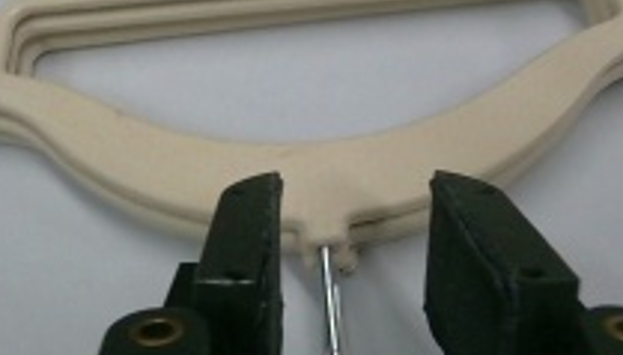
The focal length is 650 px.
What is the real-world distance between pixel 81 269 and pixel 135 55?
6.0 centimetres

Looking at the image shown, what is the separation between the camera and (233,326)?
73 mm

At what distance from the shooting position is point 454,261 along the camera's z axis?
88mm

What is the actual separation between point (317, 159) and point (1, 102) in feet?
0.241

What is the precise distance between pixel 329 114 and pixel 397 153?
33mm

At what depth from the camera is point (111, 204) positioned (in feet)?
0.473

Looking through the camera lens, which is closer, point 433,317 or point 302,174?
point 433,317

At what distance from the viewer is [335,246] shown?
12.9 cm

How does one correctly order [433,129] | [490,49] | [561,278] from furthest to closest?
[490,49]
[433,129]
[561,278]

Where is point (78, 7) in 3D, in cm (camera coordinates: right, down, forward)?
(-5.9, -4.3, 16.5)

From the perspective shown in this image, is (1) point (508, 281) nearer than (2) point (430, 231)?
Yes

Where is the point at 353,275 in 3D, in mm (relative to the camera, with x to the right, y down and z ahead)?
(9, 20, 134)

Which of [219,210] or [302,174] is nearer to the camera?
[219,210]

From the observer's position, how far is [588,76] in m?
0.146

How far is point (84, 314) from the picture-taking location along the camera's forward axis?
0.432 feet

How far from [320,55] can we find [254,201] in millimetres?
81

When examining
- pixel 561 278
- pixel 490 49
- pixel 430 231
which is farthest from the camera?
pixel 490 49

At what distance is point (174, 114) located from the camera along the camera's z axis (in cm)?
15.7

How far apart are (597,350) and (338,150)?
0.078 m

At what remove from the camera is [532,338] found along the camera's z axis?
0.235 ft

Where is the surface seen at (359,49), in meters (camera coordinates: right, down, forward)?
(0.012, -0.032, 0.165)

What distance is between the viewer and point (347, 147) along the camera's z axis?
0.442 ft
